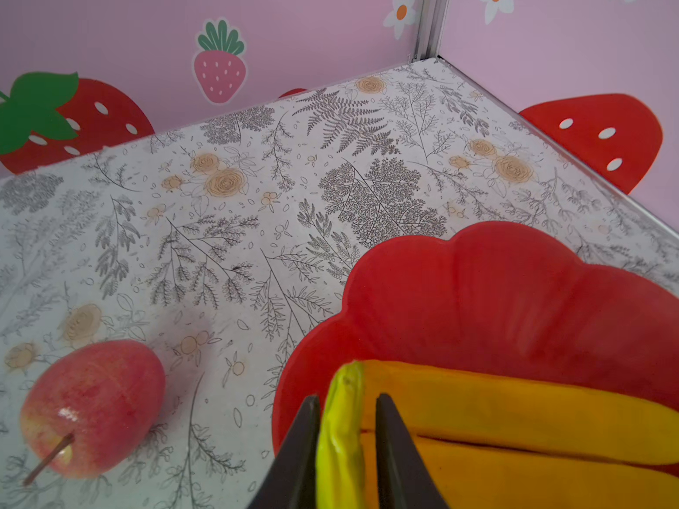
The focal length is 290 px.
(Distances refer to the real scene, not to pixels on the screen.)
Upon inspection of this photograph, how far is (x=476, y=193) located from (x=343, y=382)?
0.858ft

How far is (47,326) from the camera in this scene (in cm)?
22.9

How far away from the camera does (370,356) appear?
18.7cm

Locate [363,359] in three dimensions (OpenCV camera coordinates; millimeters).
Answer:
(15, 61, 183)

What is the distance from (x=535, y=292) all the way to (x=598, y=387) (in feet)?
0.21

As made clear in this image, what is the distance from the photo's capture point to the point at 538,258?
19.7 centimetres

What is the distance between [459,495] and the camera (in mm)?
139

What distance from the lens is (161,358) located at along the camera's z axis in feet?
0.70

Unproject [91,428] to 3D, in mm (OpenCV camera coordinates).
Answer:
(-119, 78, 146)

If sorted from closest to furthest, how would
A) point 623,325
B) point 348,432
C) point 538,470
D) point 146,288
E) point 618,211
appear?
1. point 348,432
2. point 538,470
3. point 623,325
4. point 146,288
5. point 618,211

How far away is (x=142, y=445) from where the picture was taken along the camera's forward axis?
7.39 inches

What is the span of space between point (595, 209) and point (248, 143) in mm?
366

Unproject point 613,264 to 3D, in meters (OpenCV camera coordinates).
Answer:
(0.235, 0.008, 0.245)

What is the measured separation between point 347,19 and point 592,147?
1.162ft

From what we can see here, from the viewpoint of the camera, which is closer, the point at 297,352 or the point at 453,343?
the point at 297,352

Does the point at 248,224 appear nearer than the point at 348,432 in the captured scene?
No

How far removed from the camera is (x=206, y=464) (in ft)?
0.59

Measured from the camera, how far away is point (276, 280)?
0.804 feet

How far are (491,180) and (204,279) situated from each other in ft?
0.95

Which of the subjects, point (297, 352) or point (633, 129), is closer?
point (297, 352)

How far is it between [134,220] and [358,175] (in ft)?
0.73

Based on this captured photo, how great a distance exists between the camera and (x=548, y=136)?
363 mm

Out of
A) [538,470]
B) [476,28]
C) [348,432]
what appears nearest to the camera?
[348,432]
